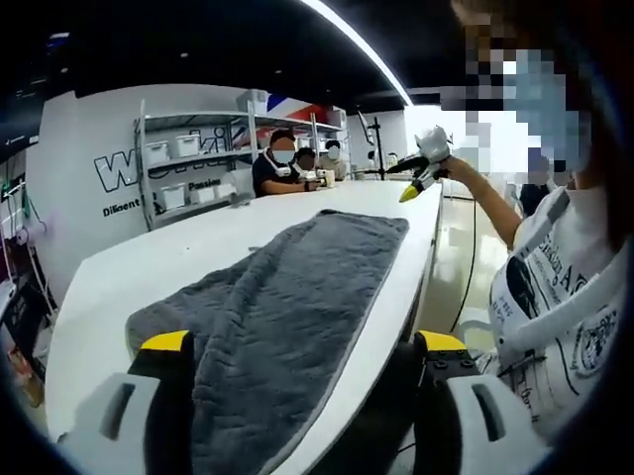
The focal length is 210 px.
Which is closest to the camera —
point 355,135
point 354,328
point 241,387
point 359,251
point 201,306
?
point 241,387

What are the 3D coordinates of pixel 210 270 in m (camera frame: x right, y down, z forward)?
(-0.213, 0.068, 0.410)

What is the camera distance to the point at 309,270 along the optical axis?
363mm

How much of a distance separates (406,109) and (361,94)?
4.759 feet

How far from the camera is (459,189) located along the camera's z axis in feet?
14.908

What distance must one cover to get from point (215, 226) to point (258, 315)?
2.112ft

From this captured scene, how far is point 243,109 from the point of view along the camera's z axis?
263.0cm

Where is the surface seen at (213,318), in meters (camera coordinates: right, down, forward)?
(-0.132, 0.108, 0.249)

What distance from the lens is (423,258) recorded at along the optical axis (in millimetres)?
363

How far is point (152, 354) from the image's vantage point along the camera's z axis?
6.8cm

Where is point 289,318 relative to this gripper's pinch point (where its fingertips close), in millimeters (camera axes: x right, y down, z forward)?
(-23, 48, 123)

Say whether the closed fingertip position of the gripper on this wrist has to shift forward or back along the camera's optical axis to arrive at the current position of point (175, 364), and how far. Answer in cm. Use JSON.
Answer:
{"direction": "back", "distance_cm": 5.6}

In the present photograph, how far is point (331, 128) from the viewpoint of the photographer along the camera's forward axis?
13.849 ft

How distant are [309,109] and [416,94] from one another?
114.15 inches

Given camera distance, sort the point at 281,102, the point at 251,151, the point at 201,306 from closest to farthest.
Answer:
the point at 201,306, the point at 251,151, the point at 281,102

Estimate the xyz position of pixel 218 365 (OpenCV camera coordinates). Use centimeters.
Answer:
(-9.3, 12.8, 16.9)

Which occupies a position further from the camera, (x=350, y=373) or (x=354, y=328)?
(x=354, y=328)

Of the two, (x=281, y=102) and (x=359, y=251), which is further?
(x=281, y=102)

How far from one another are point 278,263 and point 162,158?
2.186m

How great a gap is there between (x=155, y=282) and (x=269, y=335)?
13.20 inches

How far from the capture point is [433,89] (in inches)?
138.07

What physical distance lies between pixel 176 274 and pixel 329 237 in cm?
37.4

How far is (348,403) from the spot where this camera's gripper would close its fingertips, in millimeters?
97

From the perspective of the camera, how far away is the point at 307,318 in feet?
0.802

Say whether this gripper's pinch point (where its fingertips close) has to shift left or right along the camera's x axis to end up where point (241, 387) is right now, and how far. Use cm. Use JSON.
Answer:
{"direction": "left", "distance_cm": 6.1}

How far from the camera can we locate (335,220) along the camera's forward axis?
2.095 feet
